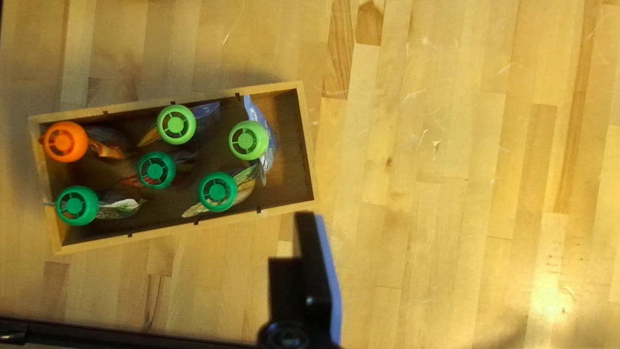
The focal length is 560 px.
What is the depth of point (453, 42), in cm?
60.6
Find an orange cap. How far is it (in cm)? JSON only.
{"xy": [66, 141], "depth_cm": 44.6}
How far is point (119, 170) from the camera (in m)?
0.514
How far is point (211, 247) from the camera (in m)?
0.622
